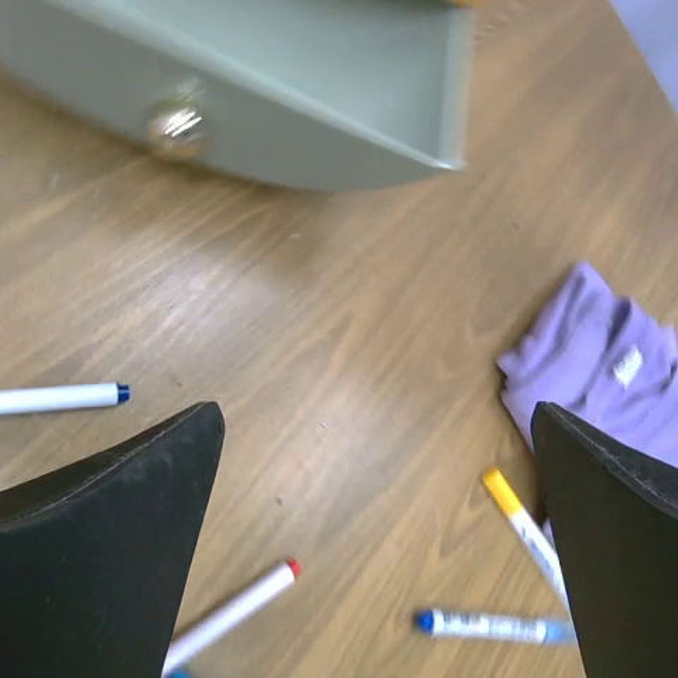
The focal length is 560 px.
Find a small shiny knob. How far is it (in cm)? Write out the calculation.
Location: (177, 127)
Opposite edges: (177, 100), (177, 160)
Apparent span = 160 - 100 = 60 px
Physical span: about 2.4 cm
Depth = focal length * physical span / apparent span = 560 * 2.4 / 60 = 22.4 cm
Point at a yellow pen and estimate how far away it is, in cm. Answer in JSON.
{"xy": [528, 530], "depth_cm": 35.0}
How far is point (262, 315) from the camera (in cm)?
28.7
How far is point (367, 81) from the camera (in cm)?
29.3
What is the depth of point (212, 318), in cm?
27.3
